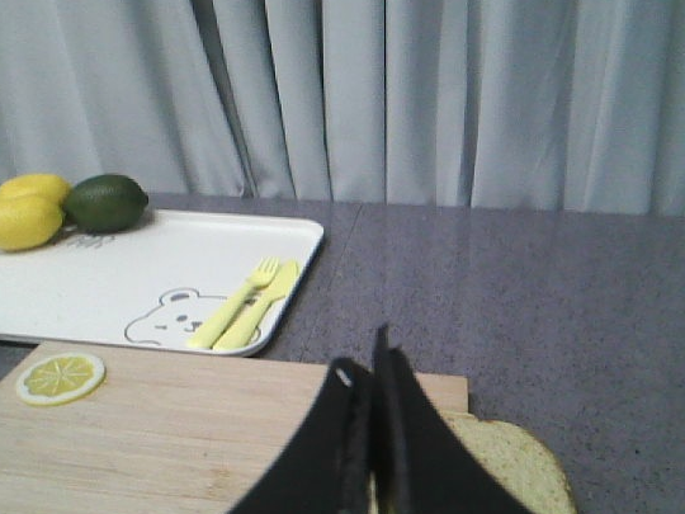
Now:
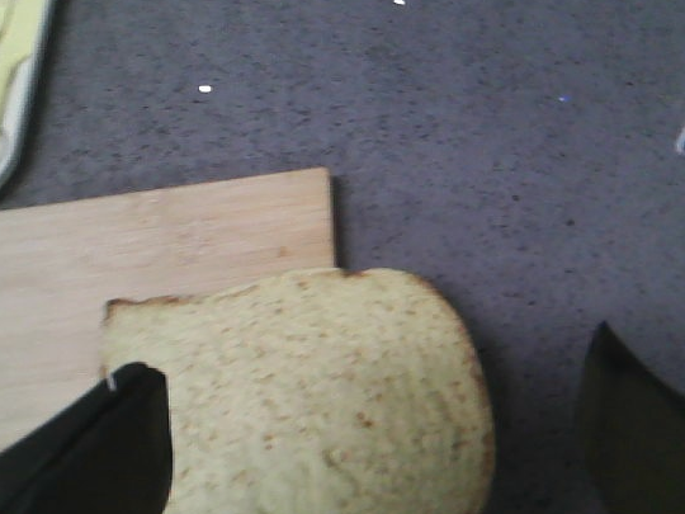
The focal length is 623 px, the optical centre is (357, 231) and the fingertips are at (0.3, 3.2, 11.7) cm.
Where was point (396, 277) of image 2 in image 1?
[513, 428]
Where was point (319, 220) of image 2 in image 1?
[459, 402]
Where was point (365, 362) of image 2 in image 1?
[491, 466]
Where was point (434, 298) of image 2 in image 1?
[539, 444]
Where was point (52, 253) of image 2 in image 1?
[286, 384]
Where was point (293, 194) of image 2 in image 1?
[444, 387]
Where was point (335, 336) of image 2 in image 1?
[472, 449]
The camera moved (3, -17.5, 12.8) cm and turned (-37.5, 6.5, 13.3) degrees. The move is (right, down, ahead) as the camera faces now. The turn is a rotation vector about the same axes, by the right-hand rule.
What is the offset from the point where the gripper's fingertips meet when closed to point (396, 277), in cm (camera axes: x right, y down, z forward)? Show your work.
Match in image 1: (513, 428)
Lens distortion: small
With the camera's turn undone = (513, 428) rotated by (37.5, -6.5, -13.3) degrees = (433, -26)
Disparity in y = -26 - 277 = -303 px
Pixels from centre = -26 - 231 = -257 px
Depth = (focal length · move down - pixels from centre · move ahead) / disparity = (623 · (-17.5) - (-257) · 12.8) / (-303) = (-10902.5 - (-3289.6)) / (-303) = -7612.9 / (-303) = 25.1 cm
Right of the camera = (x - centre x) · depth / focal length = (396 - 357) · 25.1 / 623 = 1.6 cm
Down from the camera = (y - centre y) · depth / focal length = (277 - 231) · 25.1 / 623 = 1.9 cm
From the fingertips = (right, down, depth) - fingertips = (1.6, 1.9, 25.1) - (0.3, 3.2, 11.7) = (1.3, -1.3, 13.4) cm
Is that point where the fingertips would close? no
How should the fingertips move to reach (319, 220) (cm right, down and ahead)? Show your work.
Match in image 1: (459, 402)
Lens distortion: small
With the camera's turn undone = (459, 402) rotated by (37.5, -6.5, -13.3) degrees = (376, -40)
Disparity in y = -40 - 220 = -260 px
Pixels from centre = -40 - 231 = -271 px
Depth = (focal length · move down - pixels from centre · move ahead) / disparity = (623 · (-17.5) - (-271) · 12.8) / (-260) = (-10902.5 - (-3468.8)) / (-260) = -7433.7 / (-260) = 28.6 cm
Right of the camera = (x - centre x) · depth / focal length = (319 - 357) · 28.6 / 623 = -1.7 cm
Down from the camera = (y - centre y) · depth / focal length = (220 - 231) · 28.6 / 623 = -0.5 cm
From the fingertips = (right, down, depth) - fingertips = (-1.7, -0.5, 28.6) - (0.3, 3.2, 11.7) = (-2.0, -3.7, 16.9) cm
Is that point where the fingertips would close? no
